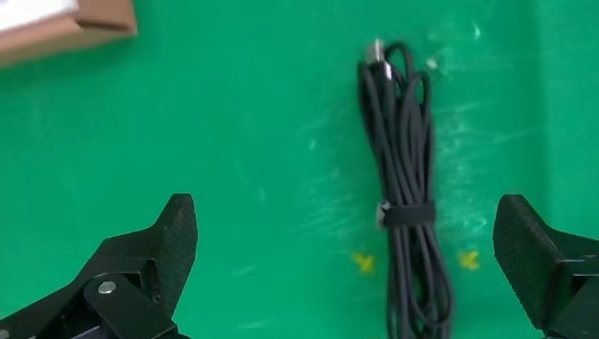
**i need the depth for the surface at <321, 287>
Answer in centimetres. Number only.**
31.5

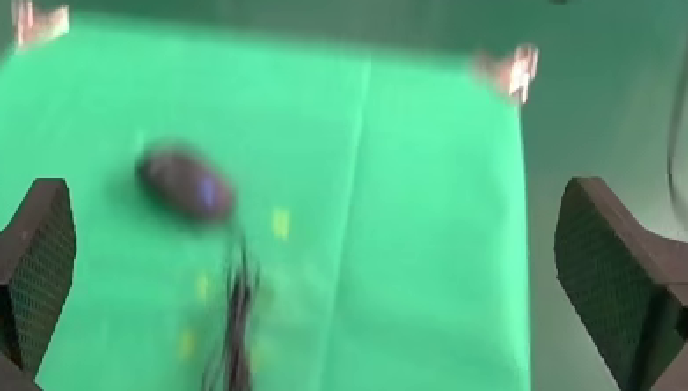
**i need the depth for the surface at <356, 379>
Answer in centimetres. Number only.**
58.6

